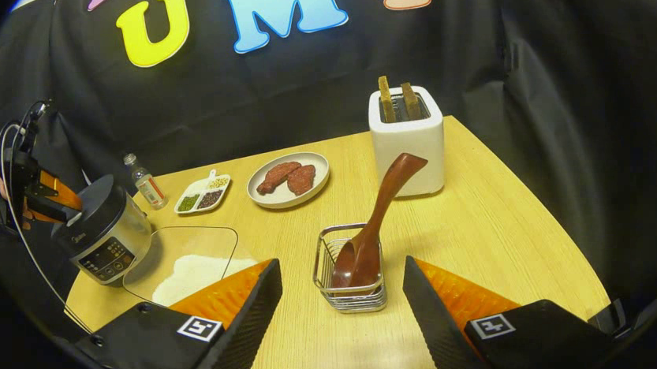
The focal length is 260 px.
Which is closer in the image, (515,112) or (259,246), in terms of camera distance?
(259,246)

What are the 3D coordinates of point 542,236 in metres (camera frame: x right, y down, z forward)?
(0.329, 0.106, 0.283)

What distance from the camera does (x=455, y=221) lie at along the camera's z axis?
1.238 ft

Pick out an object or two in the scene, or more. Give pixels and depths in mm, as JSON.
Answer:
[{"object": "chopstick holder", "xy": [352, 284], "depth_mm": 261}, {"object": "wooden spoon", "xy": [375, 225], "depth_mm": 275}, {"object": "rice tray", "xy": [186, 262], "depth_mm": 450}]

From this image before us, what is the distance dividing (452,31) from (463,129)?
1.358ft

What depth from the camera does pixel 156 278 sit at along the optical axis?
1.384 feet

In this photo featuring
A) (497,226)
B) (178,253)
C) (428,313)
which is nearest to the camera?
(428,313)

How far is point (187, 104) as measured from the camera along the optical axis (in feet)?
2.309

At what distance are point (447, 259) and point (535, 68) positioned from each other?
0.731m

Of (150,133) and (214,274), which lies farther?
(150,133)

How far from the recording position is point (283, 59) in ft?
2.148

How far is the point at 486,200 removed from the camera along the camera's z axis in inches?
15.33

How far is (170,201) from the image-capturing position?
682 mm

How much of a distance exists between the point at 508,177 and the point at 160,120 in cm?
101.9

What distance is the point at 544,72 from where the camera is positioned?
1.593 feet

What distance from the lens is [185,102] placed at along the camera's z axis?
2.291ft

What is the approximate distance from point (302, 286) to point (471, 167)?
416 mm

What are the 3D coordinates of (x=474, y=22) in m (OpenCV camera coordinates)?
(0.486, -0.600, 0.572)
